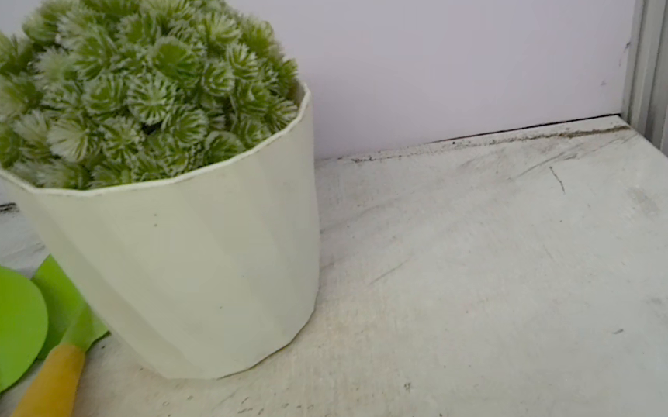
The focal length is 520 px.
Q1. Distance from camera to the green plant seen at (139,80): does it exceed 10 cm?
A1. Yes

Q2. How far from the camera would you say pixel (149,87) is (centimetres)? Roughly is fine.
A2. 23 cm

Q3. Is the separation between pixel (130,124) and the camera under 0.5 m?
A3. Yes

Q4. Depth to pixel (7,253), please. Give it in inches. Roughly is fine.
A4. 17 in

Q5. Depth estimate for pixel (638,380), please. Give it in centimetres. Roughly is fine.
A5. 24 cm

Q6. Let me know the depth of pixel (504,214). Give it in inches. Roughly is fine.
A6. 15 in

